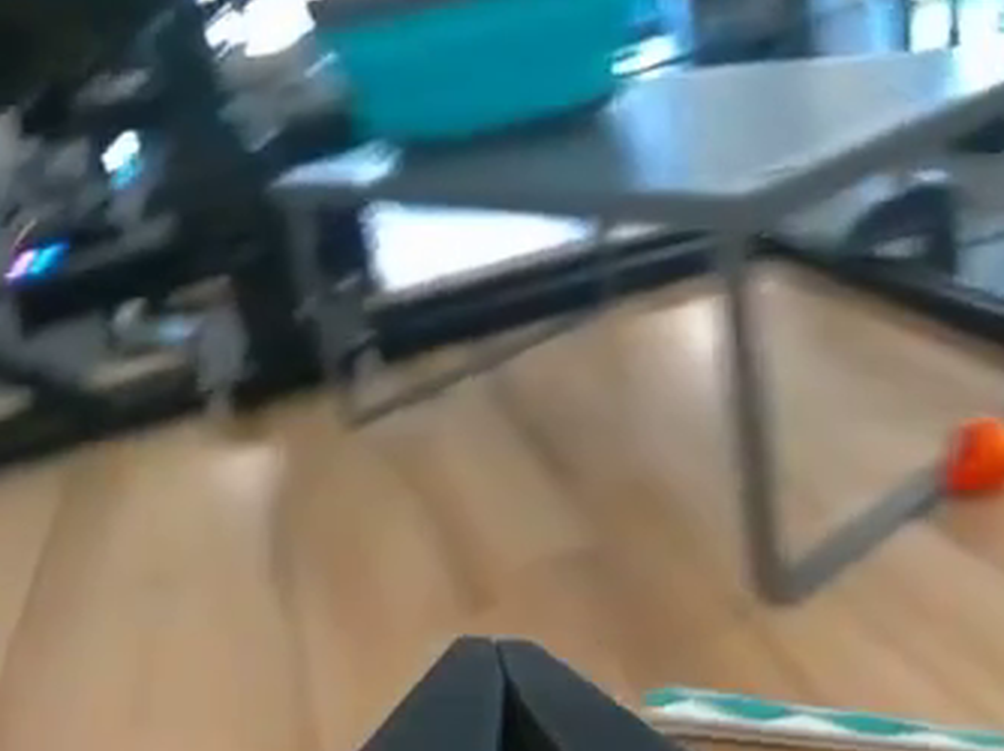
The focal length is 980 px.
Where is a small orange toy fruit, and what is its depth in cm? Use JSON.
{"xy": [987, 455], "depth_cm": 38.9}
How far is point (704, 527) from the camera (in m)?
0.425
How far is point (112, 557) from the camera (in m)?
0.525
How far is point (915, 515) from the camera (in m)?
0.397
